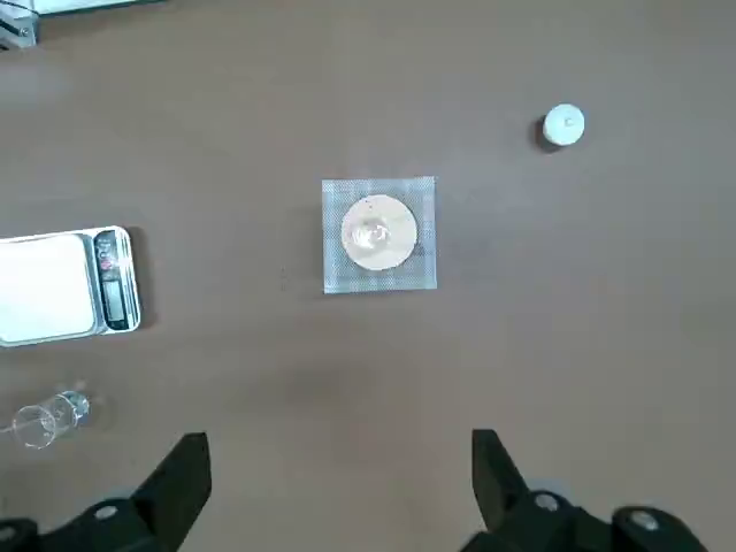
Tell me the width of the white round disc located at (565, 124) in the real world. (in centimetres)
Approx. 5.1 cm.

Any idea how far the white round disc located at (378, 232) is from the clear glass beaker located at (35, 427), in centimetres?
Approx. 59.7 cm.

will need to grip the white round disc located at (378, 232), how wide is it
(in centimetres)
Approx. 8.3 cm.

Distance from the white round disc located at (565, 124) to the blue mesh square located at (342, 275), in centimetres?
Approx. 34.9 cm.

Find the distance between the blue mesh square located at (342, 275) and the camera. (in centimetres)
Approx. 50.3 cm.

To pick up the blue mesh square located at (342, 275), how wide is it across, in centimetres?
Approx. 12.5 cm.

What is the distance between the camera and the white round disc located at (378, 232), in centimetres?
Approx. 49.1 cm.

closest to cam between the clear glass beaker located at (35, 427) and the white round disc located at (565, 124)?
The white round disc.

